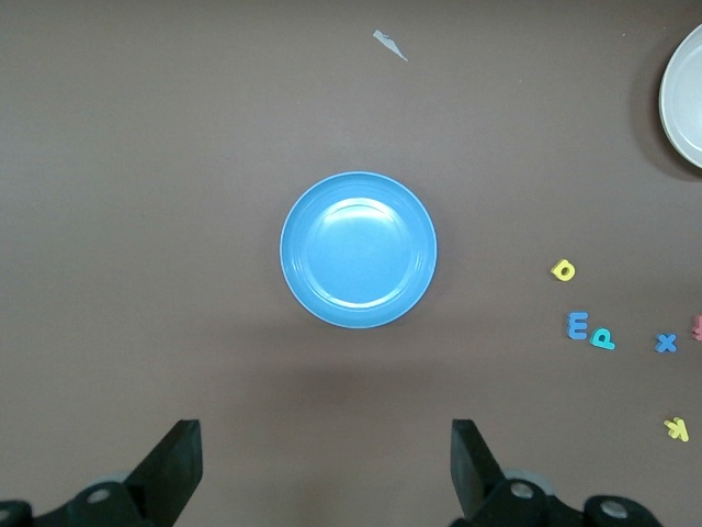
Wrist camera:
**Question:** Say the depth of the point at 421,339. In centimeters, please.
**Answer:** Depth: 57.1 centimeters.

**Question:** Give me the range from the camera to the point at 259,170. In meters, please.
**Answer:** Roughly 0.552 meters.

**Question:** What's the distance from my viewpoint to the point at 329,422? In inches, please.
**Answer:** Somewhere near 22.9 inches.

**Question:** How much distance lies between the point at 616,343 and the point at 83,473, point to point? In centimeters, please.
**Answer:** My estimate is 75.8 centimeters.

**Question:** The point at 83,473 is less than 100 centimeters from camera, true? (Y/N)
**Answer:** Y.

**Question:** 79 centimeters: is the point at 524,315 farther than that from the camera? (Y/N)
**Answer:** N.

